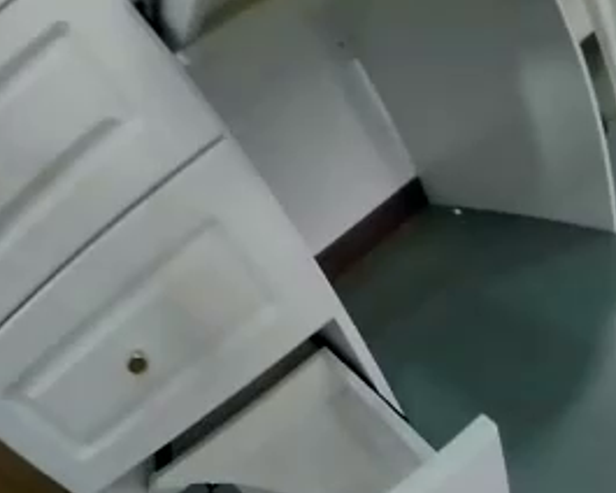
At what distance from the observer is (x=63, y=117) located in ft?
0.83

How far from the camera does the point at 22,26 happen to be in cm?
23.0

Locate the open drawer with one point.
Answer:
(377, 426)

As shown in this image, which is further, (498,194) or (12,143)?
(498,194)

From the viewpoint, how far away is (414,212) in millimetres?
1201

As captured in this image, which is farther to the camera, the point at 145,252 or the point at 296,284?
the point at 296,284

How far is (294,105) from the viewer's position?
3.220 feet

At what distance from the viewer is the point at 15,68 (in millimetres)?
233

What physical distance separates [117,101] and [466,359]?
67.5cm

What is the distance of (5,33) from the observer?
22.4 cm

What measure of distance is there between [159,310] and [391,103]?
95.7 centimetres

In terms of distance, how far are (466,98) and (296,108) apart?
43.3cm

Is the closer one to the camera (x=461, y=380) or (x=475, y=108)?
(x=461, y=380)

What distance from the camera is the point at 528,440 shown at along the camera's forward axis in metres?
0.44

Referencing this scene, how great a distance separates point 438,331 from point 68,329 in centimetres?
69.0

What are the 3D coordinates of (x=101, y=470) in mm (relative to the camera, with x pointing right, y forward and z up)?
(-229, 298, -251)

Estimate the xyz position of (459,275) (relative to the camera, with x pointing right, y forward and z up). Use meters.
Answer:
(0.363, 0.842, -0.061)

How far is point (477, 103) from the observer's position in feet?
2.60
